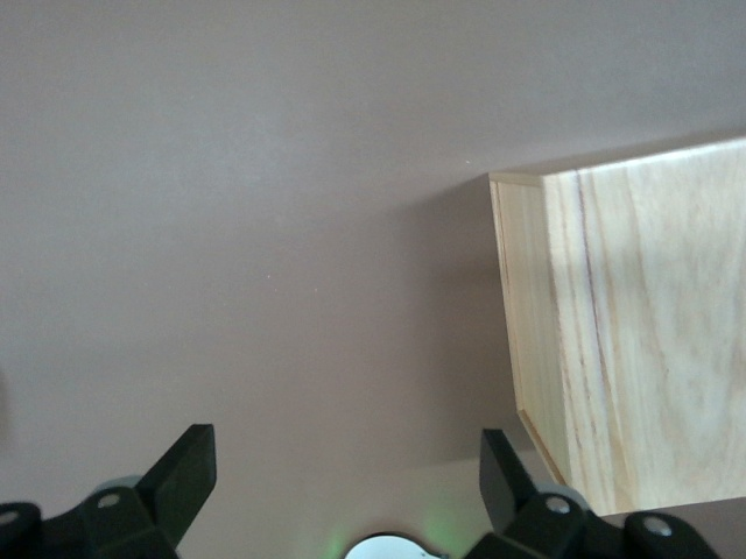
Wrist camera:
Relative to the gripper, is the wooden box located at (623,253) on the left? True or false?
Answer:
false
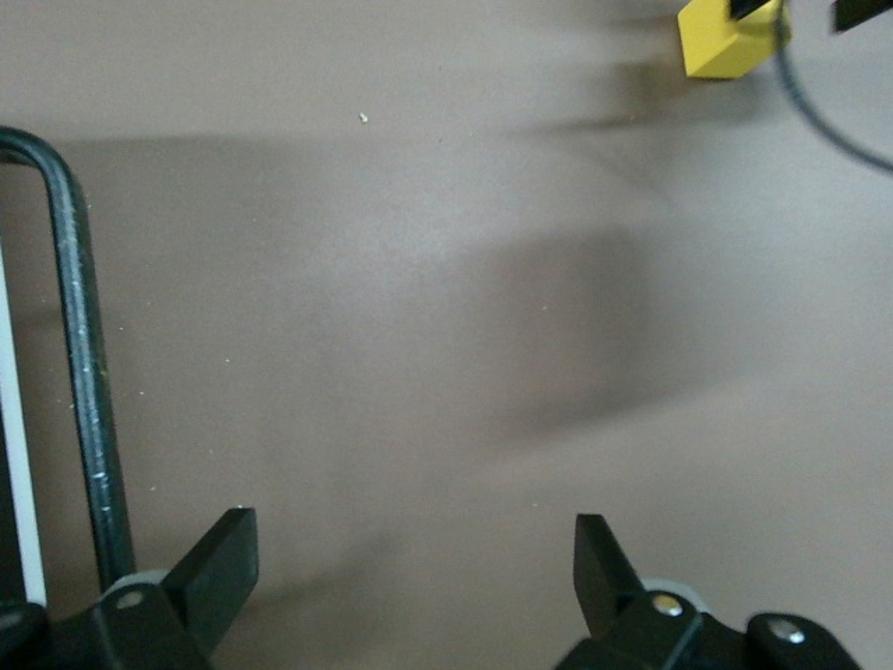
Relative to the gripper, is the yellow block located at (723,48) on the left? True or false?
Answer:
false
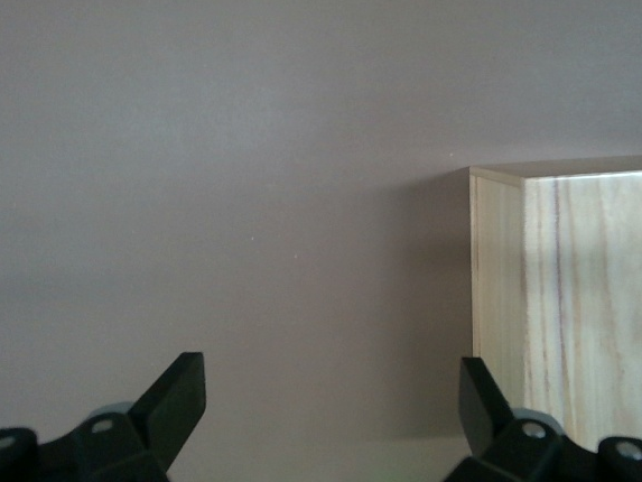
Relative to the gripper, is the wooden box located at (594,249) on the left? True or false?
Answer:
false
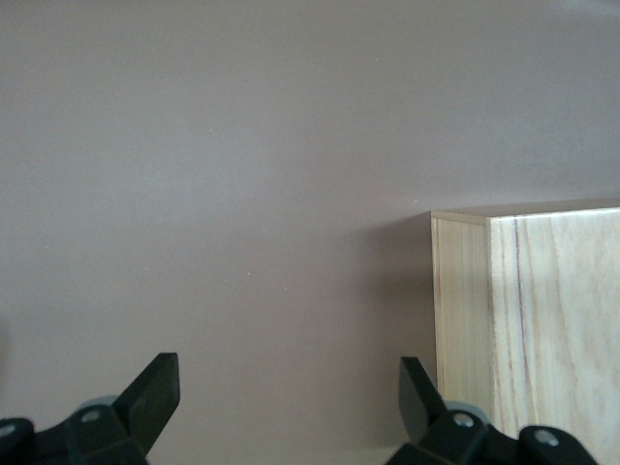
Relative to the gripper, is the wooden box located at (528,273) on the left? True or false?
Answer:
false
